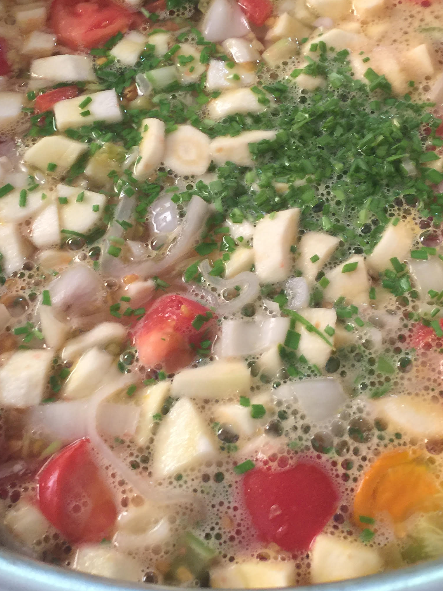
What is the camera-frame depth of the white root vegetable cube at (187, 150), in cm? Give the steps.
Edge pixels: (186, 124), (186, 176)
Actual size across the view ~ 2.1 cm
Size in the image = 176 - 124 = 52 px
Focal length ~ 810 px
Distance = focal length * actual size / size in the image = 810 * 2.1 / 52 = 32.7 cm
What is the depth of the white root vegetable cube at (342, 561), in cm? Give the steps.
Edge pixels: (310, 560), (382, 560)
Actual size across the view ~ 2.3 cm
Size in the image = 382 - 310 = 72 px
Distance = focal length * actual size / size in the image = 810 * 2.3 / 72 = 25.9 cm
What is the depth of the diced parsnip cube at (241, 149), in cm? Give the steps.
Edge pixels: (211, 140), (273, 138)
Actual size across the view ~ 2.6 cm
Size in the image = sqrt((273 - 211)**2 + (140 - 138)**2) = 62 px
Distance = focal length * actual size / size in the image = 810 * 2.6 / 62 = 34.0 cm
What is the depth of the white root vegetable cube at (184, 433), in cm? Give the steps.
Edge pixels: (181, 398), (181, 472)
Actual size across the view ~ 2.5 cm
Size in the image = 472 - 398 = 74 px
Distance = focal length * actual size / size in the image = 810 * 2.5 / 74 = 27.4 cm
